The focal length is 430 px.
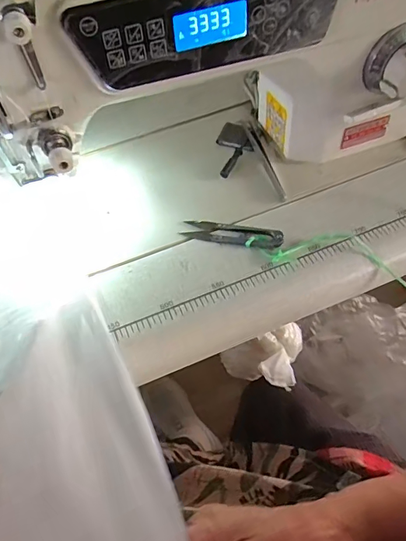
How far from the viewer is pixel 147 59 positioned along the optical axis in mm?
315

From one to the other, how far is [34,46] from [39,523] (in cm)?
30.9

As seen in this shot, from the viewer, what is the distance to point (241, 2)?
31.3cm

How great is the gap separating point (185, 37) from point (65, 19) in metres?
0.086

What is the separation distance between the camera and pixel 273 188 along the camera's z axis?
44.8 cm

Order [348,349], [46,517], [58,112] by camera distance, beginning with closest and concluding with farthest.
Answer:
[46,517] < [58,112] < [348,349]

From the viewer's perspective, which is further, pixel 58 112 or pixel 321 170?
pixel 321 170

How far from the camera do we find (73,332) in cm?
35.7

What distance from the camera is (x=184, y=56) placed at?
1.064 ft

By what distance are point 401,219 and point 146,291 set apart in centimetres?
25.0

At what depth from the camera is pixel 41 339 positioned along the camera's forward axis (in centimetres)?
34.6

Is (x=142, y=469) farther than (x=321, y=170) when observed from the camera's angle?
No

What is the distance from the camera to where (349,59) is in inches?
14.89

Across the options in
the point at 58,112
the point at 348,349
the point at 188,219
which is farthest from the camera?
the point at 348,349

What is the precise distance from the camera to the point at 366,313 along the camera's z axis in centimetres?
82.8

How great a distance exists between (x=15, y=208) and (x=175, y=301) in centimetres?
19.8

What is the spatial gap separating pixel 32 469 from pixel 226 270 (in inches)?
8.64

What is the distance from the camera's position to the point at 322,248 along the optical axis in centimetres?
40.4

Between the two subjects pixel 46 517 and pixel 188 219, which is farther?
pixel 188 219

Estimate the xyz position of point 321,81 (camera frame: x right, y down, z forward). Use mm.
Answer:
(106, -169, 389)

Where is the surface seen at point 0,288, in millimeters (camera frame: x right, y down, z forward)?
(-181, 16, 388)

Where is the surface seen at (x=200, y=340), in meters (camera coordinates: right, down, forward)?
(-0.002, 0.060, 0.374)

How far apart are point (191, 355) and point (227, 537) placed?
14.8cm
